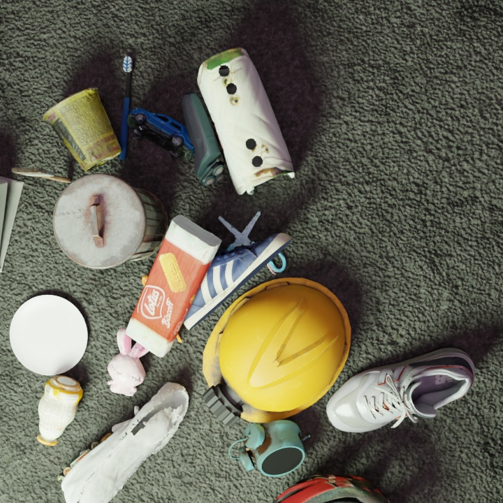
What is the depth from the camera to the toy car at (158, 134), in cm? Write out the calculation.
Edges: (130, 112), (194, 149)
Physical size across the line of sight ≈ 11.9 cm
Size in pixels = √((194 − 130)² + (149 − 112)²) = 74 px
Focal length ≈ 640 px
Depth = focal length × physical size / size in pixels = 640 × 11.9 / 74 = 102.9 cm
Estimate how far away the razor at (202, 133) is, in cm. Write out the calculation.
Edges: (194, 93), (212, 183)
Physical size across the line of sight ≈ 14.3 cm
Size in pixels = √((212 − 194)² + (183 − 93)²) = 92 px
Depth = focal length × physical size / size in pixels = 640 × 14.3 / 92 = 99.5 cm
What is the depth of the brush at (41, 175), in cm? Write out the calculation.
Edges: (11, 169), (71, 179)
Physical size across the line of sight ≈ 9.5 cm
Size in pixels = √((71 − 11)² + (179 − 169)²) = 61 px
Depth = focal length × physical size / size in pixels = 640 × 9.5 / 61 = 99.7 cm
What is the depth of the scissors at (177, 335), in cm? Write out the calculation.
Edges: (142, 276), (181, 343)
Physical size across the line of sight ≈ 12.5 cm
Size in pixels = √((181 − 142)² + (343 − 276)²) = 78 px
Depth = focal length × physical size / size in pixels = 640 × 12.5 / 78 = 102.6 cm
